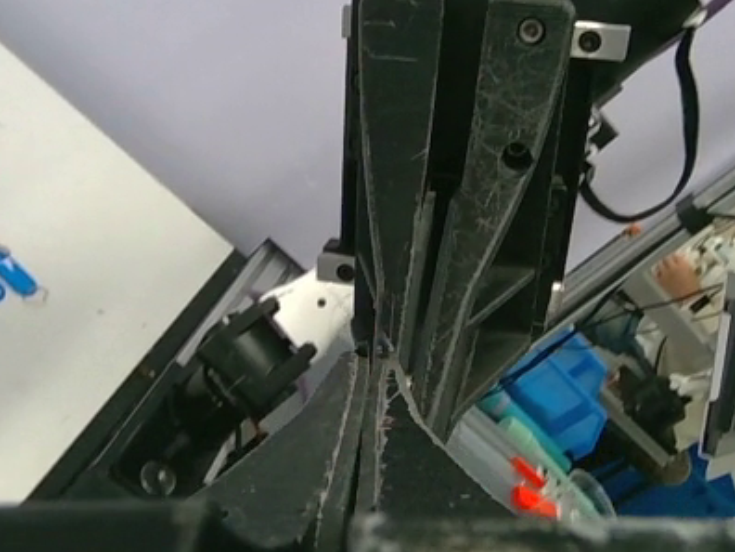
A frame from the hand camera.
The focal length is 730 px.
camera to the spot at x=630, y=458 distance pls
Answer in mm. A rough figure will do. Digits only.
1496

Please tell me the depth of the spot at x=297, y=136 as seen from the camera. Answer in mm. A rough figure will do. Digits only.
833

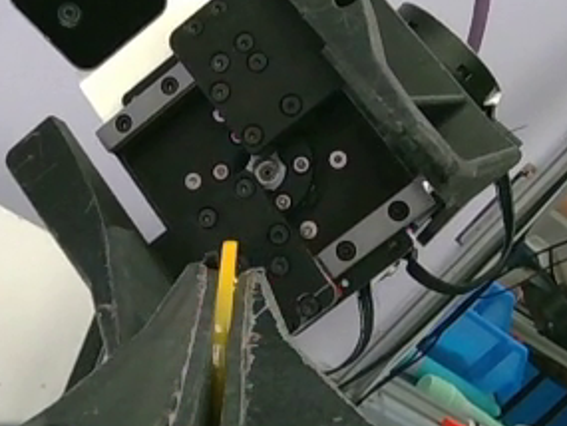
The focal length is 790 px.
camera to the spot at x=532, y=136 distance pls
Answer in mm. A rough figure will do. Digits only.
784

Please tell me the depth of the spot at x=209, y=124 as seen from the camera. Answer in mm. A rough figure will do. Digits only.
254

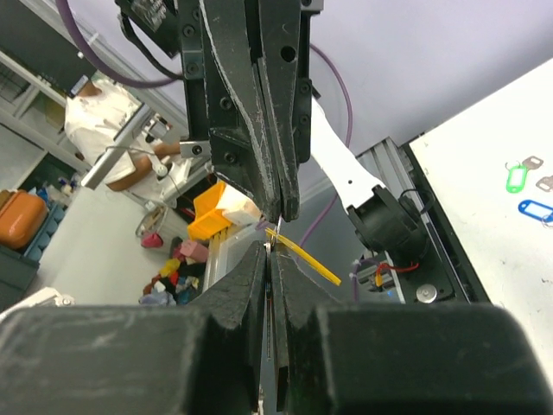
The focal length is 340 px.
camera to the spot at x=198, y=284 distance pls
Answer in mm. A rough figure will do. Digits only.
2480

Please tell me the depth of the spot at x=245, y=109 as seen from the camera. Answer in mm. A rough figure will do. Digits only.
146

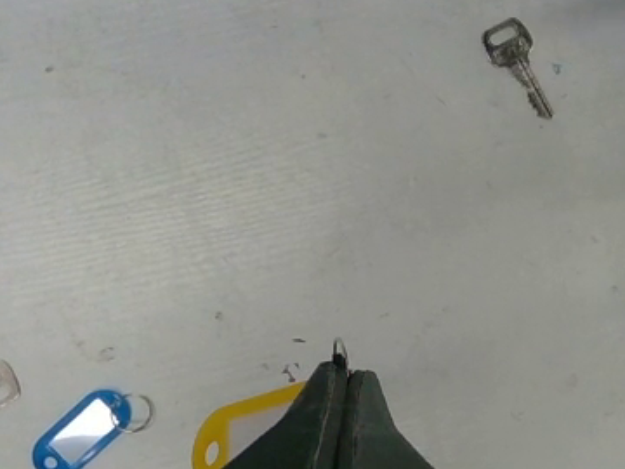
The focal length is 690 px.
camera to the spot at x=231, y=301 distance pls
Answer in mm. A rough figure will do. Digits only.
318

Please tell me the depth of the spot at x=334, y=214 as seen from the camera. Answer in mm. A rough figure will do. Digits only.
325

